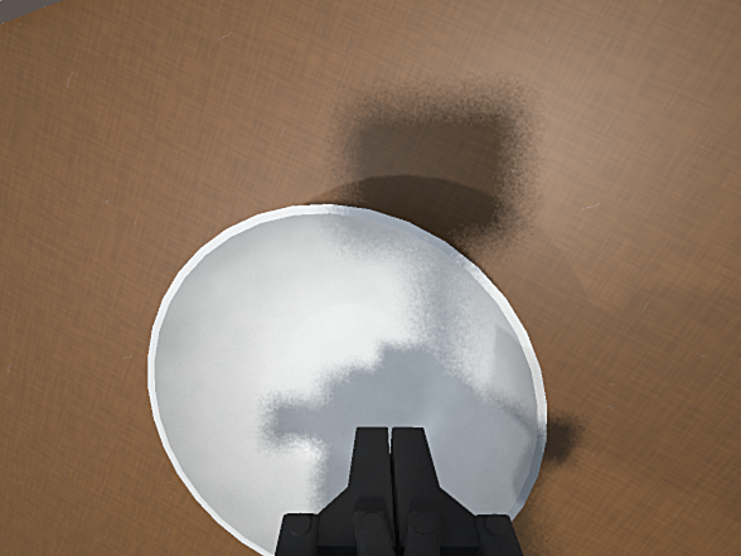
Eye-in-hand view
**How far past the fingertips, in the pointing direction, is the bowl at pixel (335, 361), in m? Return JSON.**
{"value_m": 0.081}

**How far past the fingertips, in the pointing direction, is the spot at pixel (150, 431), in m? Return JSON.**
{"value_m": 0.088}

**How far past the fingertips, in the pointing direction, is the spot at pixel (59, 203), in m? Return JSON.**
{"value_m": 0.140}

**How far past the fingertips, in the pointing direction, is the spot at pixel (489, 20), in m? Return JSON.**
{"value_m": 0.123}

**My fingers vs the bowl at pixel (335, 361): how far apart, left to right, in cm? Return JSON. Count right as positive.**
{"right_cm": -1.7}

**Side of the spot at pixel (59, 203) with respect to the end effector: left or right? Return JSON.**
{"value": "left"}

